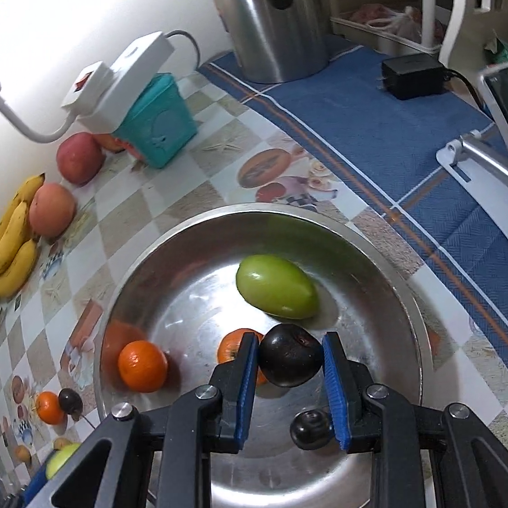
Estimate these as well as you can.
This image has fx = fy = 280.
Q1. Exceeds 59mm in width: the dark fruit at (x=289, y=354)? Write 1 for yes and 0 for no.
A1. 0

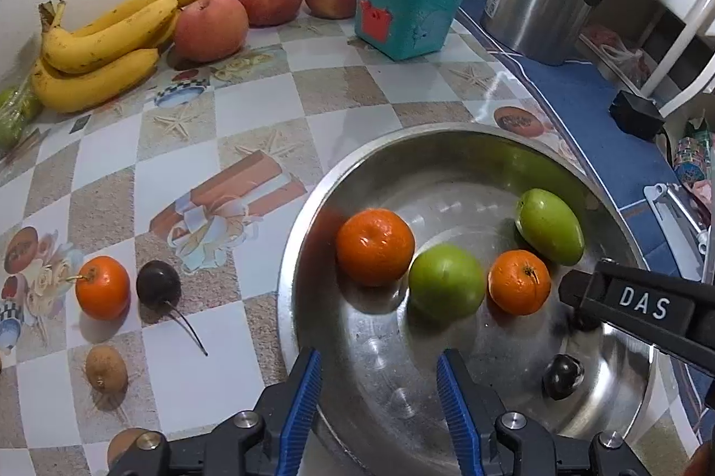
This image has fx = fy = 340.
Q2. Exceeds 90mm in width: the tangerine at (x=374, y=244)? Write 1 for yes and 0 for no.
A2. 0

